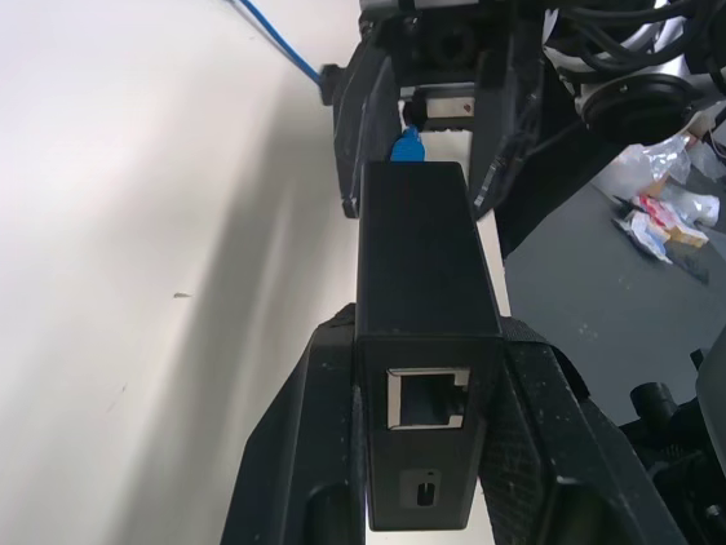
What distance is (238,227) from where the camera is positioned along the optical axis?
23.9cm

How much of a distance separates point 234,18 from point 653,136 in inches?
11.38

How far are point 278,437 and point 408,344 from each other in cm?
2.1

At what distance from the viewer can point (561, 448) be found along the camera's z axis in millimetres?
59

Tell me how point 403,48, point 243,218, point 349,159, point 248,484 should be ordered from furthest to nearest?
point 243,218
point 403,48
point 349,159
point 248,484

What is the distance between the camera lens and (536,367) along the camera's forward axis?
70 mm

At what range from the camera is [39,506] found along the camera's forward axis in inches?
5.48

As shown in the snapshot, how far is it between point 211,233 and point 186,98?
0.101 meters

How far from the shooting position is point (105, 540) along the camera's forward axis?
140 millimetres

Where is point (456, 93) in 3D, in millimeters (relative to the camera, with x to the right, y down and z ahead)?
(32, -60, 172)

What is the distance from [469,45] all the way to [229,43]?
23.5 centimetres

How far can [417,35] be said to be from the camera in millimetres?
164

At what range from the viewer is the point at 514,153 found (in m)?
0.125

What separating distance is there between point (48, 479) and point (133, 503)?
0.080 ft

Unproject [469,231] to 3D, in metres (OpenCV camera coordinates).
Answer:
(0.018, -0.007, 0.087)

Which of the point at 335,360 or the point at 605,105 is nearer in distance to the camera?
the point at 335,360

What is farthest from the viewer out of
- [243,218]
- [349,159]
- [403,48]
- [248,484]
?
[243,218]

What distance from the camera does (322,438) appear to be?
0.201 ft

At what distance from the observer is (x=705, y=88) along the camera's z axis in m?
0.269

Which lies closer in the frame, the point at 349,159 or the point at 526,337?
the point at 526,337

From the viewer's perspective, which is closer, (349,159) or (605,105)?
(349,159)

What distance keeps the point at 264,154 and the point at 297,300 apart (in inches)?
3.87

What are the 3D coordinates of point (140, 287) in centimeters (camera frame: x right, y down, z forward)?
(-8.6, 0.6, 19.7)
